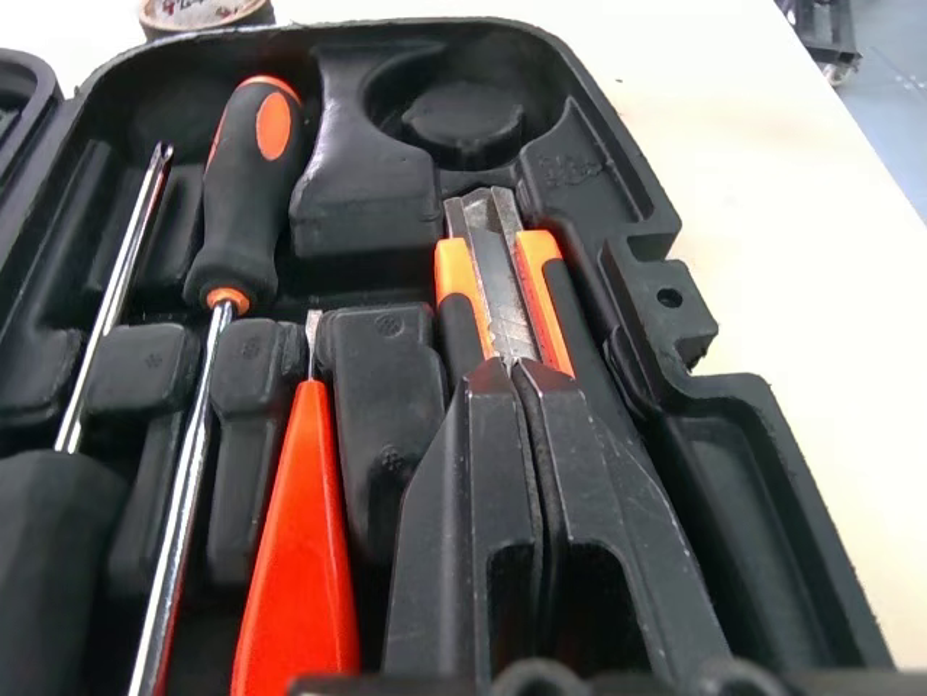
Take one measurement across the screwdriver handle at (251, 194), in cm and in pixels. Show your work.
Real size ~ 2.1 cm
Endpoints: (205, 184), (287, 203)
Size in pixels = sqrt((287 - 205)**2 + (203 - 184)**2) = 84 px
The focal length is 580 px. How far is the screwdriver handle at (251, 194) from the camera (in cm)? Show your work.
Depth = focal length * real size / size in pixels = 580 * 2.1 / 84 = 14.5 cm
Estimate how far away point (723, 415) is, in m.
0.096
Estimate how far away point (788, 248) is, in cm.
16.1
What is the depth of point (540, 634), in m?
0.062
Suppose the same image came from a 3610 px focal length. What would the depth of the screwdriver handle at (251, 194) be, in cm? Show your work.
Depth = focal length * real size / size in pixels = 3610 * 2.1 / 84 = 90.2 cm
